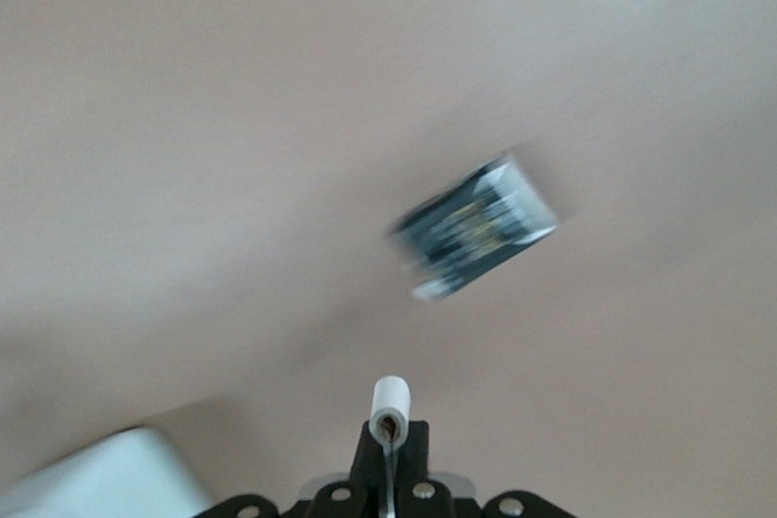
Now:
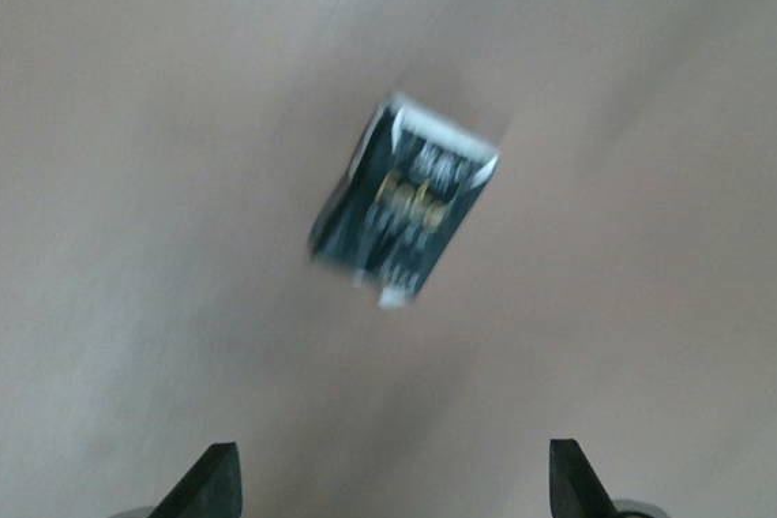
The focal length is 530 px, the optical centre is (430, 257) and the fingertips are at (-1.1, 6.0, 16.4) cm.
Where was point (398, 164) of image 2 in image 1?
[477, 202]
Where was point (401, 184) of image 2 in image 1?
[472, 216]
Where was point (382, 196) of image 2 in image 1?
[453, 219]
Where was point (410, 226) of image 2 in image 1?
[467, 247]
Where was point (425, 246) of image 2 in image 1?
[470, 265]
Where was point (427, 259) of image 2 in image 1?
[468, 275]
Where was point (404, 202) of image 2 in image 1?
[468, 229]
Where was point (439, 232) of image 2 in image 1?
[483, 261]
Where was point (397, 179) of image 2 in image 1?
[471, 211]
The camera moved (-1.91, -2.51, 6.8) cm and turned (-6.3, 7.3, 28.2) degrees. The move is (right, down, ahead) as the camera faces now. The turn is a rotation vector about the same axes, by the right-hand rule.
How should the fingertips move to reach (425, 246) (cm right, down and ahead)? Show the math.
Match in image 1: (470, 265)
Lens distortion: small
Without the rotation = (470, 265) rotated by (6.3, -7.3, -28.2) degrees = (390, 205)
Parallax in y = 205 − 246 = -41 px
Pixels from centre = 205 − 257 = -52 px
Depth = (focal length × move down − pixels from centre × move ahead) ÷ parallax = (530 × (-2.51) − (-52) × 6.8) ÷ (-41) = (-1330.3 − (-353.6)) ÷ (-41) = -976.7 ÷ (-41) = 23.8 cm
Right of the camera = (x − centre x) × depth ÷ focal length = (425 − 430) × 23.8 ÷ 530 = -0.2 cm
Down from the camera = (y − centre y) × depth ÷ focal length = (246 − 257) × 23.8 ÷ 530 = -0.5 cm
From the fingertips = (right, down, depth) − fingertips = (-0.2, -0.5, 23.8) − (-1.1, 6.0, 16.4) = (0.9, -6.5, 7.4) cm
Between the fingers? no
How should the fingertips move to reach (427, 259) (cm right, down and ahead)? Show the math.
Match in image 1: (468, 275)
Lens distortion: small
Without the rotation = (468, 275) rotated by (6.3, -7.3, -28.2) degrees = (393, 215)
Parallax in y = 215 − 259 = -44 px
Pixels from centre = 215 − 257 = -42 px
Depth = (focal length × move down − pixels from centre × move ahead) ÷ parallax = (530 × (-2.51) − (-42) × 6.8) ÷ (-44) = (-1330.3 − (-285.6)) ÷ (-44) = -1044.7 ÷ (-44) = 23.7 cm
Right of the camera = (x − centre x) × depth ÷ focal length = (427 − 430) × 23.7 ÷ 530 = -0.1 cm
Down from the camera = (y − centre y) × depth ÷ focal length = (259 − 257) × 23.7 ÷ 530 = 0.1 cm
From the fingertips = (right, down, depth) − fingertips = (-0.1, 0.1, 23.7) − (-1.1, 6.0, 16.4) = (1.0, -5.9, 7.3) cm
Between the fingers? no
